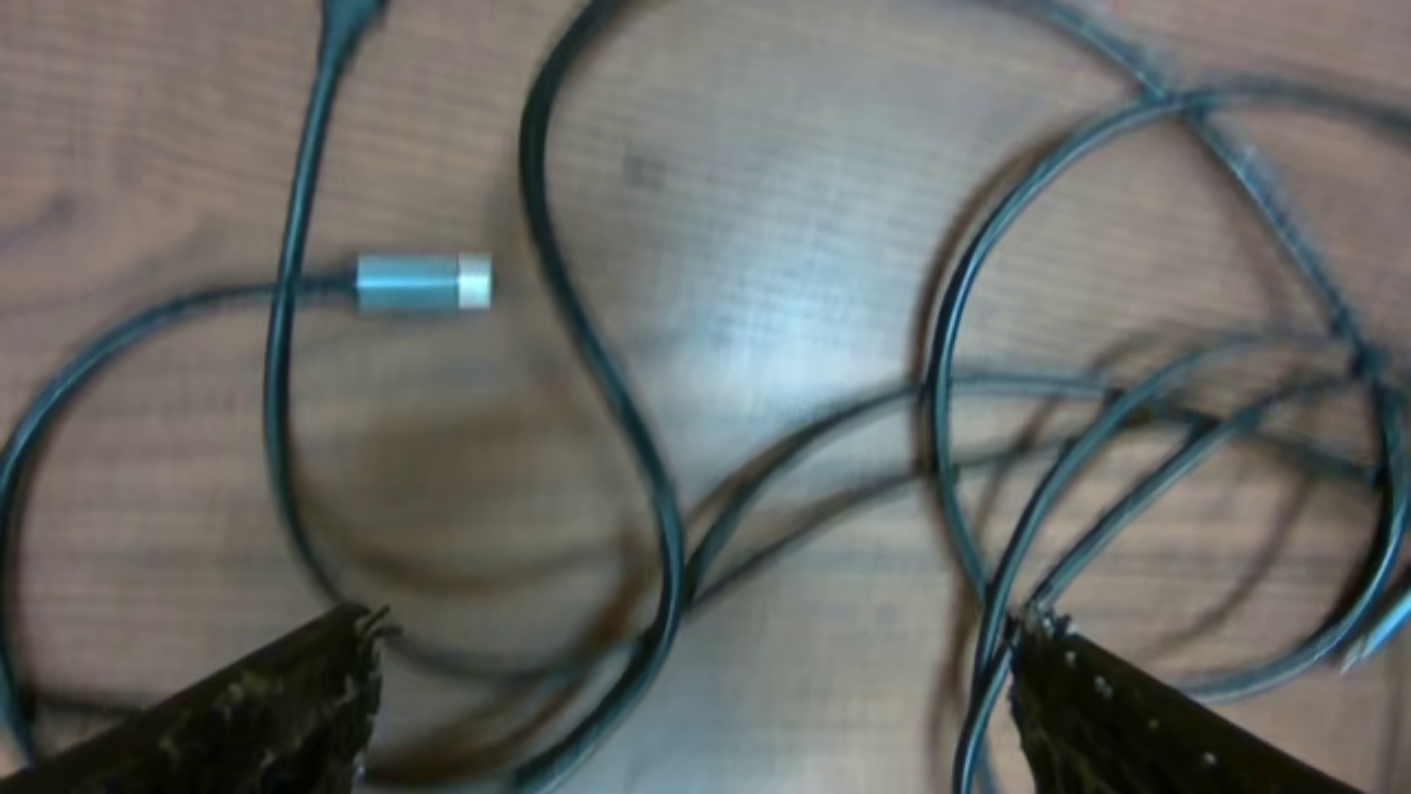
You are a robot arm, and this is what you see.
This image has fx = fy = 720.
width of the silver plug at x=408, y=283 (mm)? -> Roughly 13 mm
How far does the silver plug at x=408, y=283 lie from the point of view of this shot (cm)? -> Roughly 16 cm
